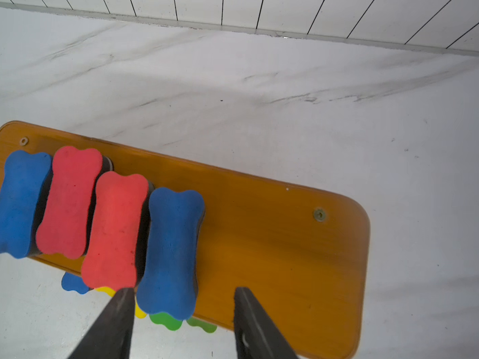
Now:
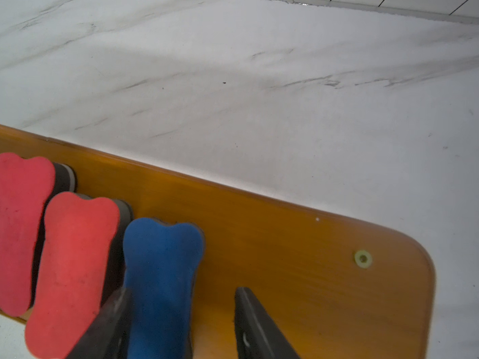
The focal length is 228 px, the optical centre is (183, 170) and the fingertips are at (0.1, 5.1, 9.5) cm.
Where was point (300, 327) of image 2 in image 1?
[276, 265]
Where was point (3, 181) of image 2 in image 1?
[65, 165]
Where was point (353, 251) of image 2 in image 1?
[313, 210]
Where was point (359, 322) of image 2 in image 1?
[318, 259]
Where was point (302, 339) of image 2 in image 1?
[277, 272]
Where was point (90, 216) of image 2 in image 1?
[128, 187]
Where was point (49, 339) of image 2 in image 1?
[99, 273]
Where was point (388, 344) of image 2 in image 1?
[338, 273]
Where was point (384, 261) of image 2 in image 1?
[335, 216]
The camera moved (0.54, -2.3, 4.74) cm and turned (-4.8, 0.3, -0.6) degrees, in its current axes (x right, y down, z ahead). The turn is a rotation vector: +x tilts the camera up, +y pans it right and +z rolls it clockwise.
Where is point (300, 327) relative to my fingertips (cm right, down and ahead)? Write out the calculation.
Same point in image 1: (276, 265)
Lens distortion: small
Without the rotation = (276, 265) rotated by (4.8, -0.3, 0.6) degrees = (271, 244)
Shift in y = 244 − 327 = -83 px
Pixels from centre = 244 − 170 = 74 px
Depth = (focal length × move down − pixels from centre × move ahead) ÷ shift = (228 × (-2.3) − 74 × 4.74) ÷ (-83) = (-524.4 − 350.76) ÷ (-83) = -875.16 ÷ (-83) = 10.5 cm
Right of the camera ≈ 5.4 cm
Down from the camera ≈ 6.8 cm
Offset = (right, down, depth) − fingertips = (5.4, 6.8, 10.5) − (0.1, 5.1, 9.5) = (5.3, 1.7, 1.0) cm
If I closed now, would that point be between the fingertips? no
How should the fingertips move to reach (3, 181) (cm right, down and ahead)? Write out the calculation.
Same point in image 1: (65, 165)
Lens distortion: small
Without the rotation = (65, 165) rotated by (4.8, -0.3, 0.6) degrees = (63, 145)
Shift in x = 63 − 3 = 60 px
Pixels from centre = 63 − 183 = -120 px
Depth = (focal length × move right − pixels from centre × move ahead) ÷ shift = (228 × 0.54 − (-120) × 4.74) ÷ 60 = (123.12 − (-568.8)) ÷ 60 = 691.92 ÷ 60 = 11.5 cm
Right of the camera = (x − centre x) × depth ÷ focal length = (3 − 183) × 11.5 ÷ 228 = -9.1 cm
Down from the camera = (y − centre y) × depth ÷ focal length = (181 − 170) × 11.5 ÷ 228 = 0.6 cm
Offset = (right, down, depth) − fingertips = (-9.1, 0.6, 11.5) − (0.1, 5.1, 9.5) = (-9.2, -4.5, 2.0) cm
If I closed now, would that point be between the fingertips? no
